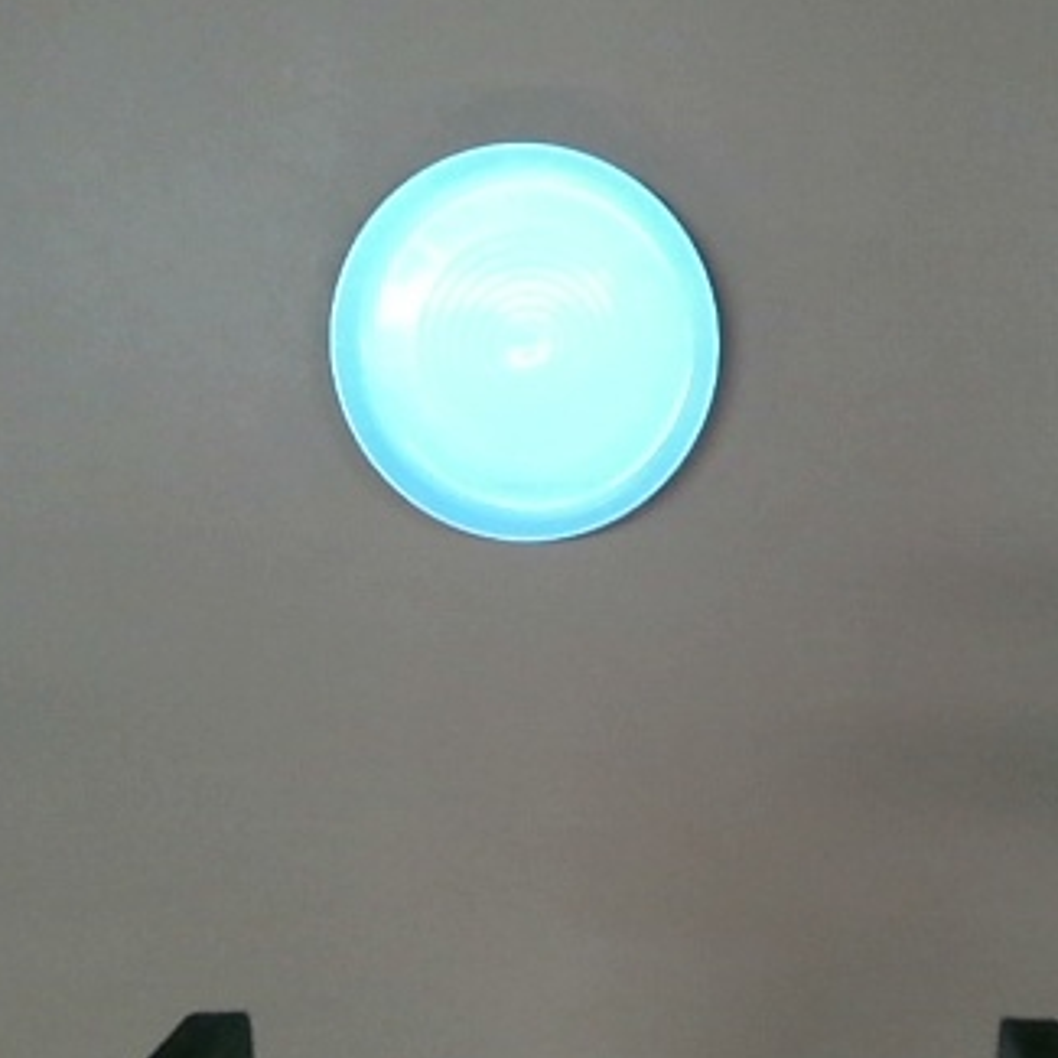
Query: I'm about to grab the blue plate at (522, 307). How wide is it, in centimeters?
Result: 18.6
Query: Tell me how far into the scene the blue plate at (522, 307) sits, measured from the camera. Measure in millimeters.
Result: 606
